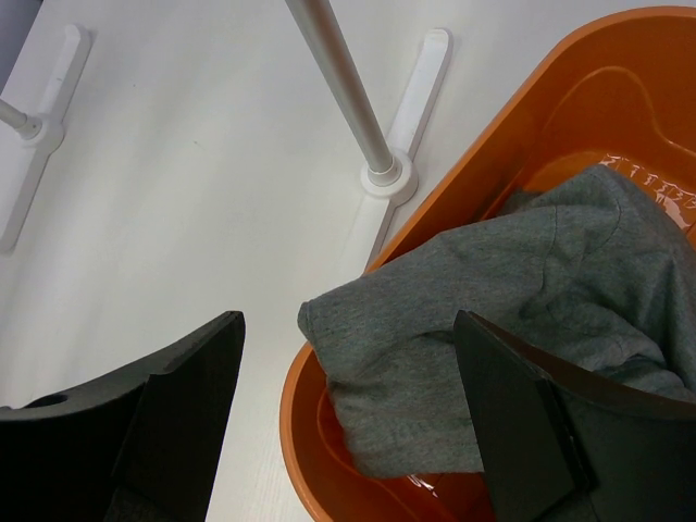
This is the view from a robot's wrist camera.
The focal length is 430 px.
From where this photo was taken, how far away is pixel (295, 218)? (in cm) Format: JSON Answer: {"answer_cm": 47.9}
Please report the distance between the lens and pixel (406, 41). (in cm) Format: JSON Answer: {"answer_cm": 50.8}
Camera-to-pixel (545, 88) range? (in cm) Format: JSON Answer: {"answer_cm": 28.9}
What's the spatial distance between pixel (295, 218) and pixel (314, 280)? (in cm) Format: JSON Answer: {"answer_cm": 7.8}
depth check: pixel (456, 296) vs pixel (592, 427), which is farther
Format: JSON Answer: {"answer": "pixel (456, 296)"}
